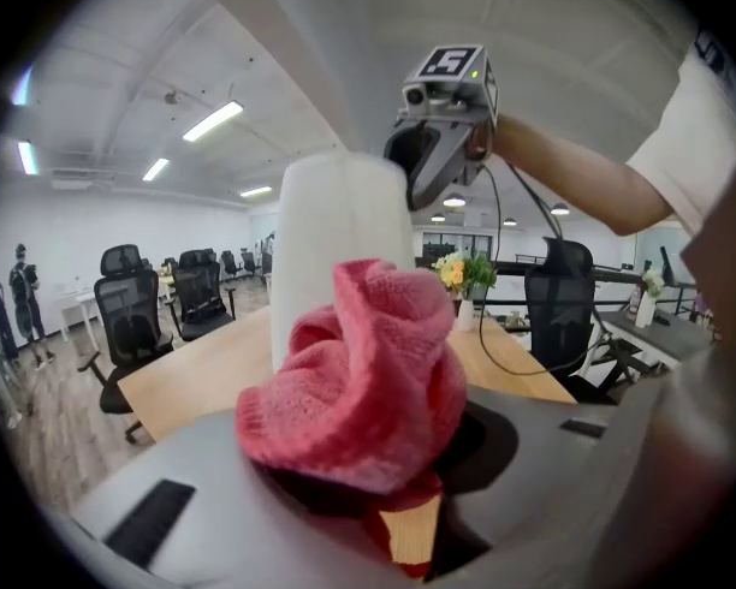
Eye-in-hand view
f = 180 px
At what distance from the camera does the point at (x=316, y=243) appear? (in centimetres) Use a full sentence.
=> The range from the camera to the point at (x=316, y=243) is 11.3 cm.
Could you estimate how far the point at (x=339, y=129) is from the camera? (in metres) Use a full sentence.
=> In camera coordinates, the point at (x=339, y=129) has a depth of 1.251 m.
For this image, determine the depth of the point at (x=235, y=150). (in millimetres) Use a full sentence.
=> The distance between the lens and the point at (x=235, y=150) is 2991 mm.
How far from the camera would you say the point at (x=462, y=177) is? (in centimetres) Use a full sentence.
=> The estimated depth of the point at (x=462, y=177) from the camera is 18.2 cm.
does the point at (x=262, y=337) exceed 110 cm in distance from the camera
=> no
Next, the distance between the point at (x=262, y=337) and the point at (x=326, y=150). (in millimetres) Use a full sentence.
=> The direct distance between the point at (x=262, y=337) and the point at (x=326, y=150) works out to 4878 mm.
